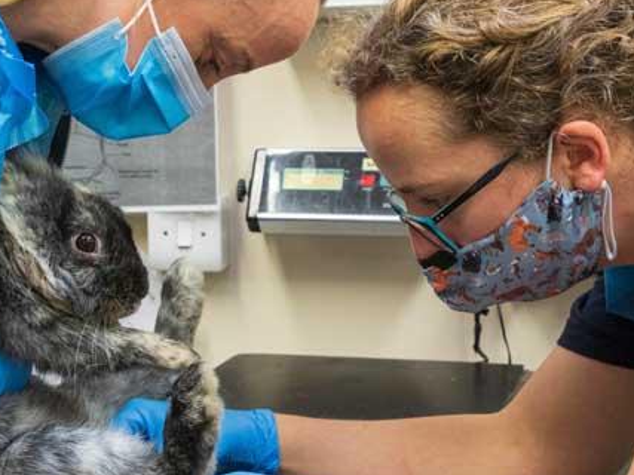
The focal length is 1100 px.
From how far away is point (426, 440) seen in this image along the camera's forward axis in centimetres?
149

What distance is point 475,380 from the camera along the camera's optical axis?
2028 mm

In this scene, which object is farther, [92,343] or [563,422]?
[563,422]

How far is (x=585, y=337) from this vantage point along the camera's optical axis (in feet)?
4.85

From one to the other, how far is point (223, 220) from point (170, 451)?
1.08 m

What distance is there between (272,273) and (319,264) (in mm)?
99

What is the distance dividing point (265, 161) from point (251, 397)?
0.52 meters

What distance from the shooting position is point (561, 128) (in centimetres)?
115

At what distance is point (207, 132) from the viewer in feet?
7.16

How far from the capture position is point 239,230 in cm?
227

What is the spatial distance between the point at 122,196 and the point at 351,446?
914 mm

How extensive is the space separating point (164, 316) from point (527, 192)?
1.76 ft

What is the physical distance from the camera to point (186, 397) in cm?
116

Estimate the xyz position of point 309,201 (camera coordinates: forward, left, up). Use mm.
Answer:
(2125, 16, 70)

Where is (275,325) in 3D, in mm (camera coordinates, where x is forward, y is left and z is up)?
(2274, 87, -180)

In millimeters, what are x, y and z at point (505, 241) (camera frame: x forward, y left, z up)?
(1220, -199, -3)

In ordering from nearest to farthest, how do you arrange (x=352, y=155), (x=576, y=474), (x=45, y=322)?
(x=45, y=322) → (x=576, y=474) → (x=352, y=155)

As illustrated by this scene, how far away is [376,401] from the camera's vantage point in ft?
6.08

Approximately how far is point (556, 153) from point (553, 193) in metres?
0.04

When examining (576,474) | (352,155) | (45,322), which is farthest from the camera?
(352,155)

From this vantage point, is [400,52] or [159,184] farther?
[159,184]

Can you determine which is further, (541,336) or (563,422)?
(541,336)

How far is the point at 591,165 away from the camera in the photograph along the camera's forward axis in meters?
1.17
